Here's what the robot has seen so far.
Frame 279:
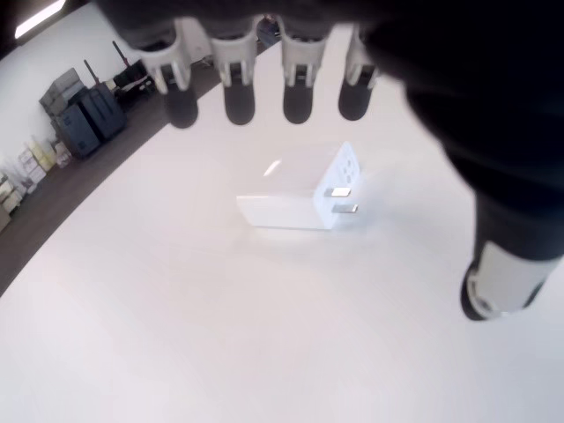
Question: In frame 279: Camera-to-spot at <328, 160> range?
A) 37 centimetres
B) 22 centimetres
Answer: B

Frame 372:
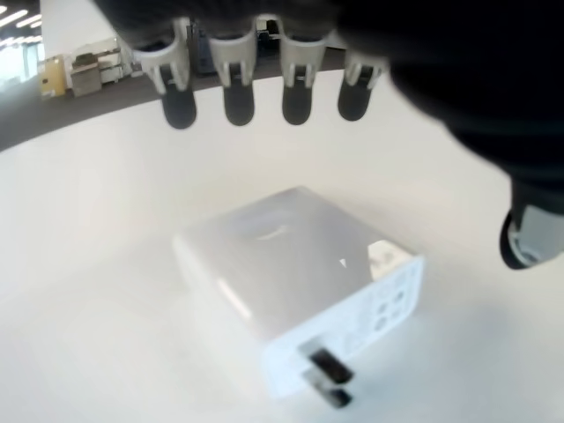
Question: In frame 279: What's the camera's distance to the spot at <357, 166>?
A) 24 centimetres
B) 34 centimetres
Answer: A

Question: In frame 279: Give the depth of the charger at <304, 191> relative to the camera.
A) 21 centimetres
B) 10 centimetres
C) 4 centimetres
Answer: A

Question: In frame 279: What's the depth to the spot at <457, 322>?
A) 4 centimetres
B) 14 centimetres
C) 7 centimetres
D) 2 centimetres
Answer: B

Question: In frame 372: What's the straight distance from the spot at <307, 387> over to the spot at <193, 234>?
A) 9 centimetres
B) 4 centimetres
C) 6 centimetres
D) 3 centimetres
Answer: C

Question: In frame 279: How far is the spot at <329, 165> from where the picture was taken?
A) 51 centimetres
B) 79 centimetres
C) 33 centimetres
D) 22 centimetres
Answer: D

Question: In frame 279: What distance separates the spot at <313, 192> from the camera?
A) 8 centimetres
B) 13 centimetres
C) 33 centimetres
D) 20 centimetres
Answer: D

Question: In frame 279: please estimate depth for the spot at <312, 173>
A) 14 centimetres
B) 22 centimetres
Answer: B

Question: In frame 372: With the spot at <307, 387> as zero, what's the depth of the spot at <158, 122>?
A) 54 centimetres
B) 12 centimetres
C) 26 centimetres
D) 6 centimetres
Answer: C

